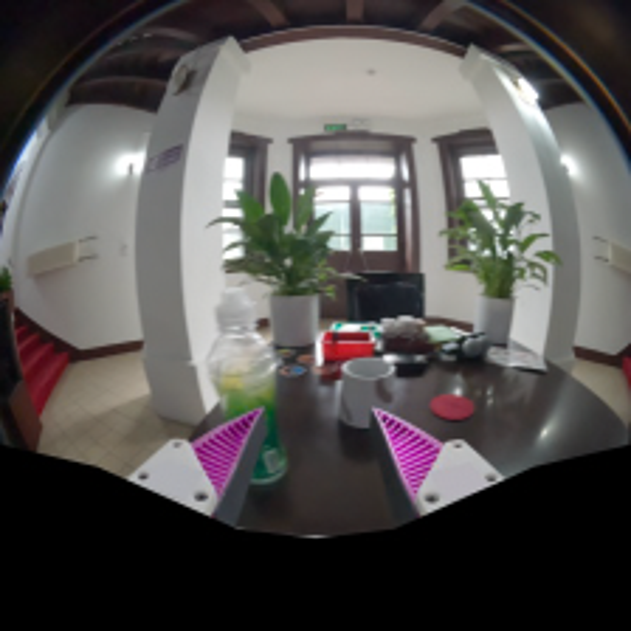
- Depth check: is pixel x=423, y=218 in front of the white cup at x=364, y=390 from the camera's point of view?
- no
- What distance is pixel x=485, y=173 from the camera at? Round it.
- 2.2 metres
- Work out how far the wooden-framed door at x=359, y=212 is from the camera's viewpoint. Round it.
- 3.3 metres
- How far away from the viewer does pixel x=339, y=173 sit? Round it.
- 3.2 metres
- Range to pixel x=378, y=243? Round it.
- 3.3 metres
